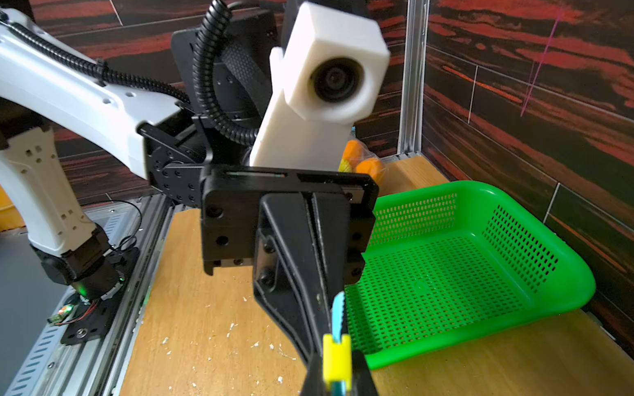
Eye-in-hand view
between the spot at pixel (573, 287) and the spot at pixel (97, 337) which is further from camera the spot at pixel (97, 337)
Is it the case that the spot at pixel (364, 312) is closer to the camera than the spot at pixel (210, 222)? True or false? false
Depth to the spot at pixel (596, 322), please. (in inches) about 14.8 in
